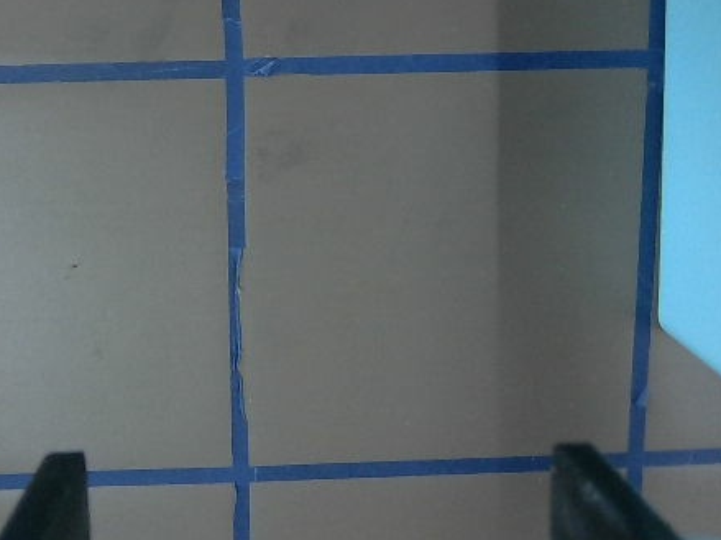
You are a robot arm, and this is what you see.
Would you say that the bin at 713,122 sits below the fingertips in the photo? no
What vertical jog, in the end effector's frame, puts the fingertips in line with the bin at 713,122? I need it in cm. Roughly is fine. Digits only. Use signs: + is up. +7
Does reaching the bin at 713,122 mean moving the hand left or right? right
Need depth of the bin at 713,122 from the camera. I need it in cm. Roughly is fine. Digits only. 38
